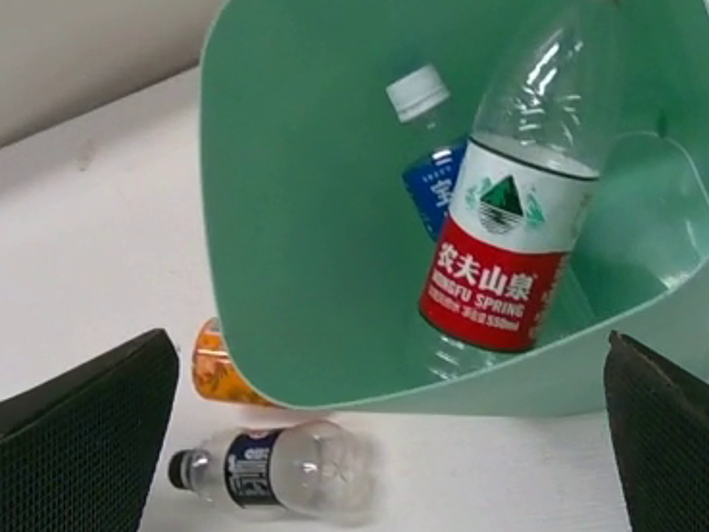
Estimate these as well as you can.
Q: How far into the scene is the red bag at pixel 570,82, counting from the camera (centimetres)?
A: I don't see any red bag in this image.
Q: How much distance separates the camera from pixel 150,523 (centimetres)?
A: 63.4 cm
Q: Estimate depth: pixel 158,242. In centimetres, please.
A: 70.8 cm
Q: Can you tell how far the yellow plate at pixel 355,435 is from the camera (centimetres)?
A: I'd need a view that shows the yellow plate, and this one doesn't.
